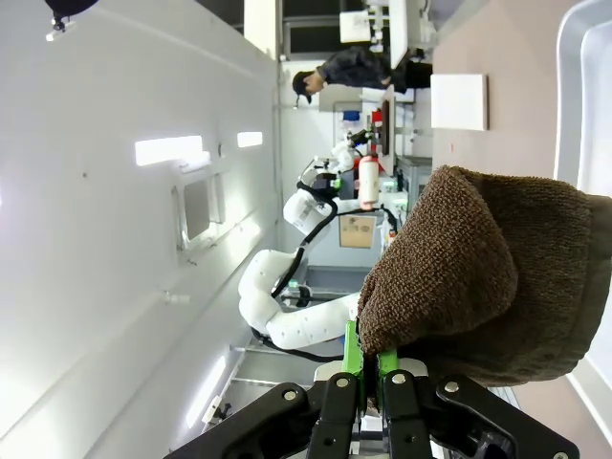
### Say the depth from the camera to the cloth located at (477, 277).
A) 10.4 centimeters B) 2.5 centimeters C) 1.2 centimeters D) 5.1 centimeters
A) 10.4 centimeters

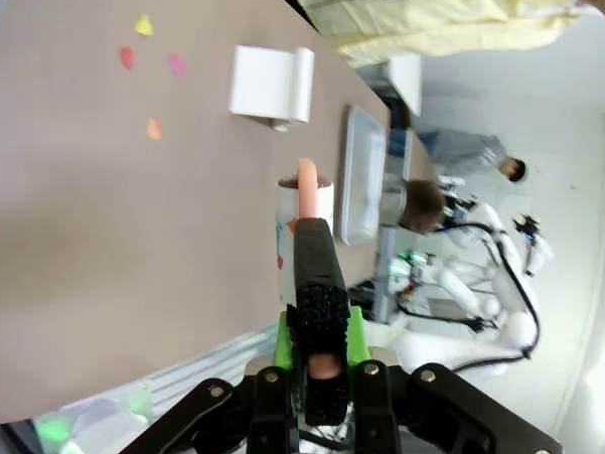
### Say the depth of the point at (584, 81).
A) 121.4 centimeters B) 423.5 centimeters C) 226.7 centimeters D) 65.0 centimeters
C) 226.7 centimeters

